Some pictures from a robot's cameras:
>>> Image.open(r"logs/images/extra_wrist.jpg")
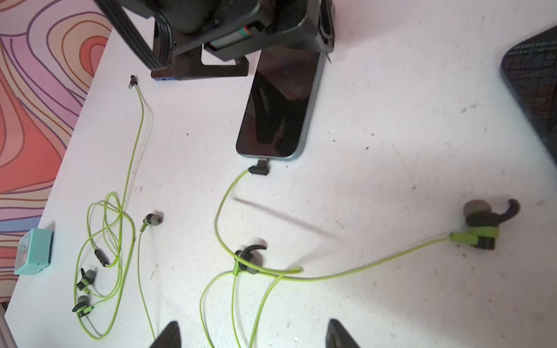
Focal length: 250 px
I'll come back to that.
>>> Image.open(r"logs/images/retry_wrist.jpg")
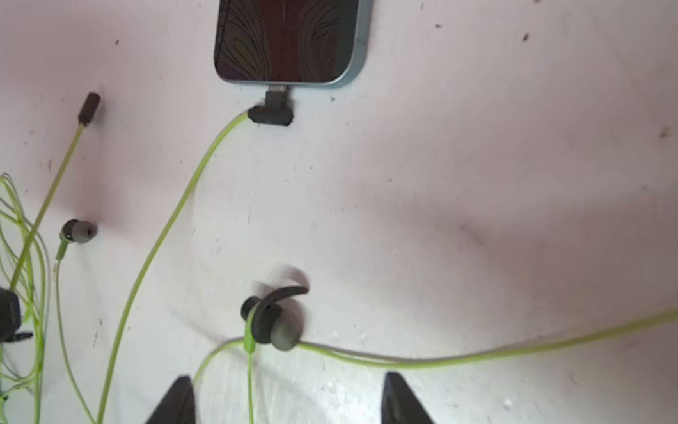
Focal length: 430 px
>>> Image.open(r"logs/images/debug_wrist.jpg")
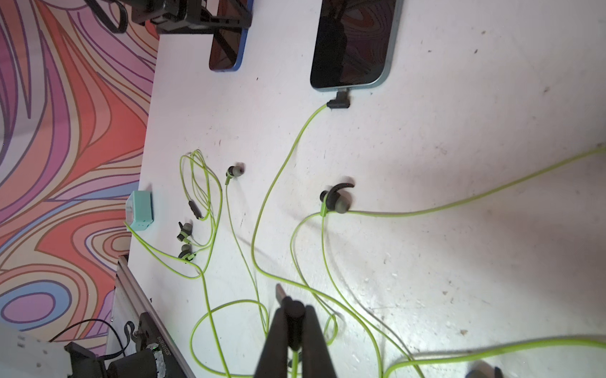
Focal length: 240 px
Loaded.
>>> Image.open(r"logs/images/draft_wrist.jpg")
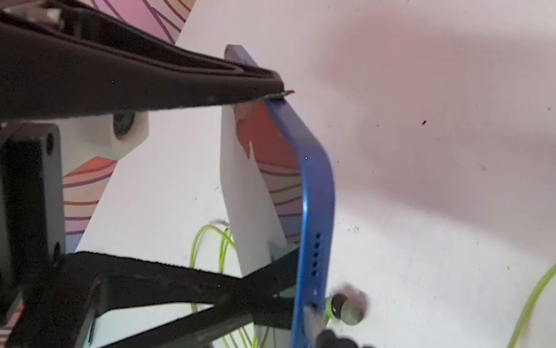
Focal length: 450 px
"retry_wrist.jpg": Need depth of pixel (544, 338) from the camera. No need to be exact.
~13cm
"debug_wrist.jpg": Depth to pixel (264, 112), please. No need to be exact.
~27cm
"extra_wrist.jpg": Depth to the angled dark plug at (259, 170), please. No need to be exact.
~24cm
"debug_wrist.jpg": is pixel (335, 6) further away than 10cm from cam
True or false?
true
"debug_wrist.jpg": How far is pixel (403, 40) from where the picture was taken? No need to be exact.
~18cm
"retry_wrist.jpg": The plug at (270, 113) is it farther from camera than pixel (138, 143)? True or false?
false
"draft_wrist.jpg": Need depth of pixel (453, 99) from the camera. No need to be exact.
~24cm
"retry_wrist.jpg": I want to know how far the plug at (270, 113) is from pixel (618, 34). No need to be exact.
~12cm
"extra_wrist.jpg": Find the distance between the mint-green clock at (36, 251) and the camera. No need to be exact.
~38cm
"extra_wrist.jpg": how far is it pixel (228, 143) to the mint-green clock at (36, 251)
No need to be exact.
~39cm
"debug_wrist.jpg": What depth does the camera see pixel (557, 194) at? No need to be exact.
~12cm
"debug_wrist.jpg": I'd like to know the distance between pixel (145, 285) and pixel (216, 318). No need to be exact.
~25cm
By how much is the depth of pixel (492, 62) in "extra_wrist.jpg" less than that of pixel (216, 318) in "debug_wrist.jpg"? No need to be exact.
12cm
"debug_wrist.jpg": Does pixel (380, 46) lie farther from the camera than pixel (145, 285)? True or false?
false
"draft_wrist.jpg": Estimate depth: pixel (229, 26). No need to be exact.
~46cm
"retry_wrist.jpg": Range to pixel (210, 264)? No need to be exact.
~20cm
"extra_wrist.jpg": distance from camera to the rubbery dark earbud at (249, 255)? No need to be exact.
~21cm
